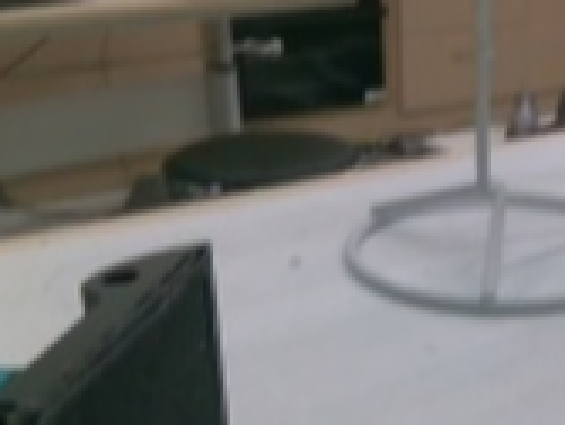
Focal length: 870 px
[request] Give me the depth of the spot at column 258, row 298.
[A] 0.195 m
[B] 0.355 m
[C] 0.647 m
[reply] [B] 0.355 m
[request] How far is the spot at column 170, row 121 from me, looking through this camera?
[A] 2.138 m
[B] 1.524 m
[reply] [A] 2.138 m
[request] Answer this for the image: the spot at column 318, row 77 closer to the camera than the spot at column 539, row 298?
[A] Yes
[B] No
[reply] [B] No
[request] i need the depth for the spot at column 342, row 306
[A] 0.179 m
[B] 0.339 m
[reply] [B] 0.339 m
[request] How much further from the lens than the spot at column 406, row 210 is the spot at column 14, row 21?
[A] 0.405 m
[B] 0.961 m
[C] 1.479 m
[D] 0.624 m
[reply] [B] 0.961 m
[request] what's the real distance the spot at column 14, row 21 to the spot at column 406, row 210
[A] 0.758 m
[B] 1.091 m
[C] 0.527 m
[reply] [B] 1.091 m
